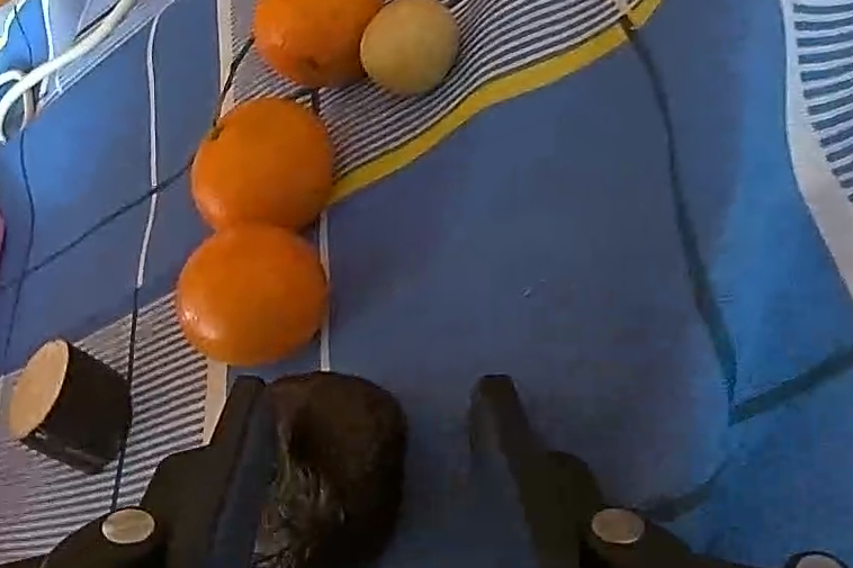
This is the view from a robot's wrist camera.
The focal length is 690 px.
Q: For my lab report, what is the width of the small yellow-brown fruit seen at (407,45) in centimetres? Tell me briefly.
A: Approximately 2.5 centimeters.
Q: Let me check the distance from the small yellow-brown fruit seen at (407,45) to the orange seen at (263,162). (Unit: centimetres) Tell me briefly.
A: About 4.8 centimeters apart.
